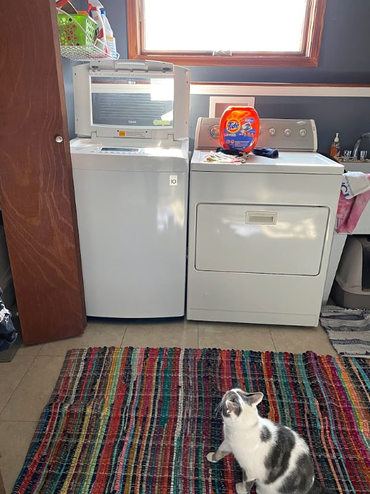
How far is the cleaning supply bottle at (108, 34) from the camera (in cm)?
210.5
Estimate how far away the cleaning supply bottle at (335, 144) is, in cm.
238.7
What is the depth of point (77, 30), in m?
1.724
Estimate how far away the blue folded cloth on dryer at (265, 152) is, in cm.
194.1
